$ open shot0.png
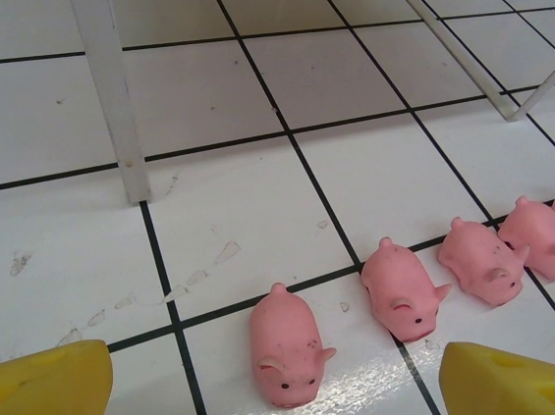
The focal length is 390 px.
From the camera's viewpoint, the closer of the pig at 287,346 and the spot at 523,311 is the pig at 287,346.
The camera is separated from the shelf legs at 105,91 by 15 centimeters.
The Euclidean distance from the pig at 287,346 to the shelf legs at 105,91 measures 12 centimeters.
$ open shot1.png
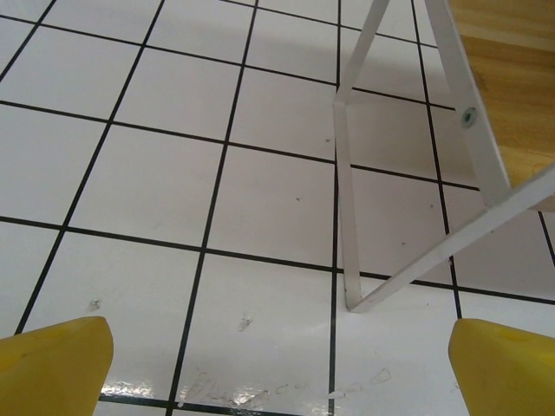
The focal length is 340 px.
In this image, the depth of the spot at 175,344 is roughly 22 centimeters.
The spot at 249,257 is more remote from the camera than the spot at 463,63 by 12 centimeters.
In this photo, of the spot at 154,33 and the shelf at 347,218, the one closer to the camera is the shelf at 347,218.
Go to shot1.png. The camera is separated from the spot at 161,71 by 32 centimeters.
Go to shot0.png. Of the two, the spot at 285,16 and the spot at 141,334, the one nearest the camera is the spot at 141,334.
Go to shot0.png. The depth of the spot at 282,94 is 28 centimeters.
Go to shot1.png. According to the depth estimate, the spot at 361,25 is 41 centimeters from the camera.
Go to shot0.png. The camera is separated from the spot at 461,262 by 21 centimeters.
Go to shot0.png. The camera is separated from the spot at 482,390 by 8 centimeters.
